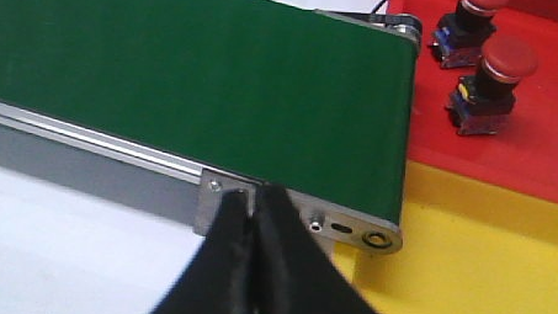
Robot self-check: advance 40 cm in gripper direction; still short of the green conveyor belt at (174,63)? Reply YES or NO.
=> NO
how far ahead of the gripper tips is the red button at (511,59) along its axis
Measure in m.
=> I'd say 0.293 m.
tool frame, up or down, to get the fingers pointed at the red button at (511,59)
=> In the gripper's own frame, pointing straight at the red button at (511,59) requires the gripper to move down.
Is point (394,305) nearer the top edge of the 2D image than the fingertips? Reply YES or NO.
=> NO.
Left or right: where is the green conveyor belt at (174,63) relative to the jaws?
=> Left.
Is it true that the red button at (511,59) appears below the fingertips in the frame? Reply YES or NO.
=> NO.
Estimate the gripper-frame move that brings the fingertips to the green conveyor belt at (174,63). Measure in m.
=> Go 0.051 m left, 0.058 m down and 0.258 m forward.
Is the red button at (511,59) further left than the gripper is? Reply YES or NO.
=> NO
